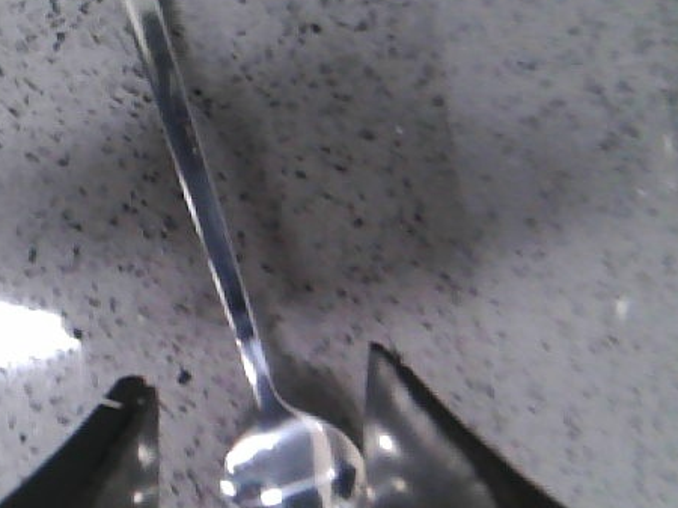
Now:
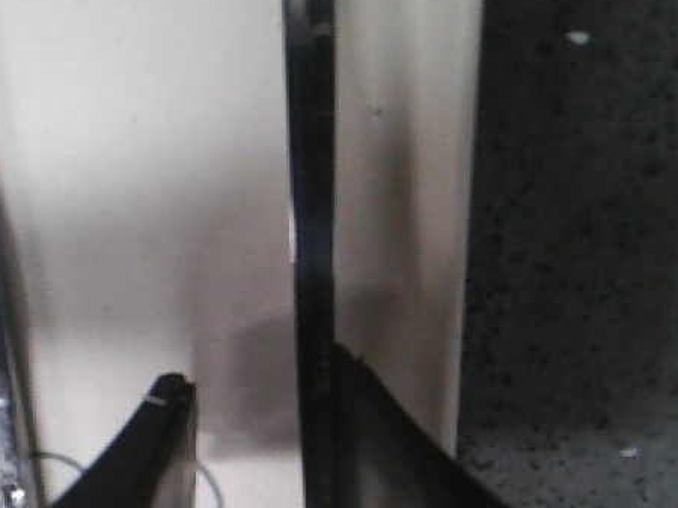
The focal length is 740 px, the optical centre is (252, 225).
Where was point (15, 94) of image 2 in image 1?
out of view
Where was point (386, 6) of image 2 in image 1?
out of view
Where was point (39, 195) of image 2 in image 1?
out of view
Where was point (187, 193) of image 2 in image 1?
out of view
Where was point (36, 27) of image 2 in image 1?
out of view
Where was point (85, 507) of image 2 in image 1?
on the gripper
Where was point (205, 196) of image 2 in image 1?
out of view
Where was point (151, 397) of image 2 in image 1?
on the gripper
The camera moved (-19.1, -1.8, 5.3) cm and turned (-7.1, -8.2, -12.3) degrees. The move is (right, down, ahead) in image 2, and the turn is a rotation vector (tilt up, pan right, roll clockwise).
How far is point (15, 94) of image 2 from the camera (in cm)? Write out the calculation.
Same point in image 1: out of view, so can't triangulate
Depth ≈ 11.7 cm
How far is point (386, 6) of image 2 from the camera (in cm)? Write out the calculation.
Same point in image 1: out of view, so can't triangulate
Depth ≈ 11.1 cm
